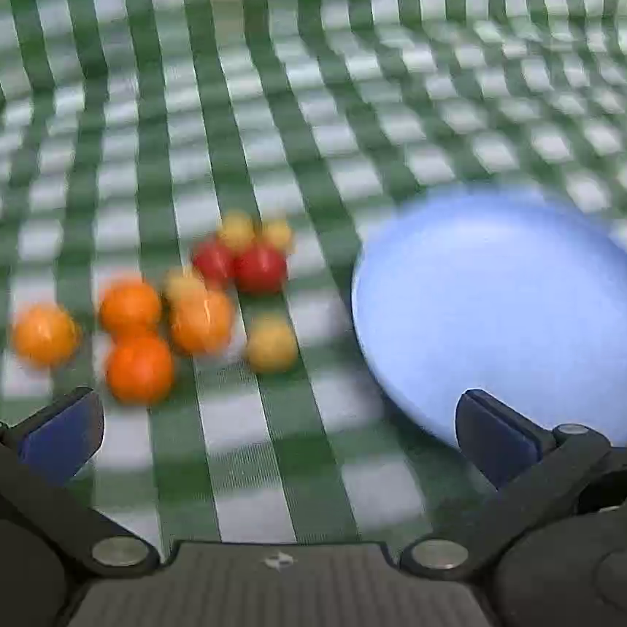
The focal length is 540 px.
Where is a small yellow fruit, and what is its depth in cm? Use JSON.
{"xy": [271, 349], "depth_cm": 29.7}
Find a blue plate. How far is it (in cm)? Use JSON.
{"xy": [506, 293], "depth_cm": 32.8}
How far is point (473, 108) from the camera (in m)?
0.488
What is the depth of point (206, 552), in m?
0.060
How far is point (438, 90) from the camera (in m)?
0.508
